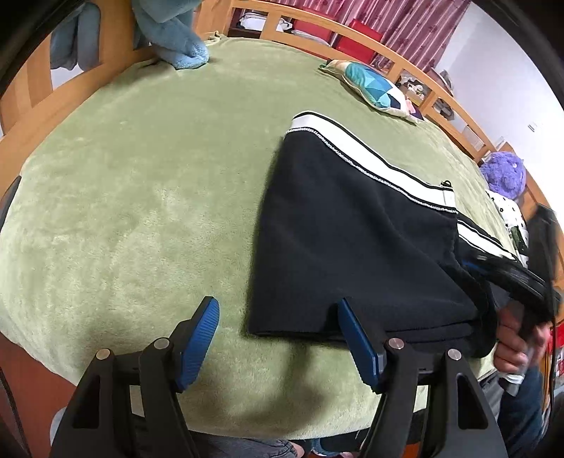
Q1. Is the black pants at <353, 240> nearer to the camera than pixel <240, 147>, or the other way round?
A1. The black pants at <353, 240> sits closer.

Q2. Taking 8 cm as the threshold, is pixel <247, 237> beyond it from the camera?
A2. Yes.

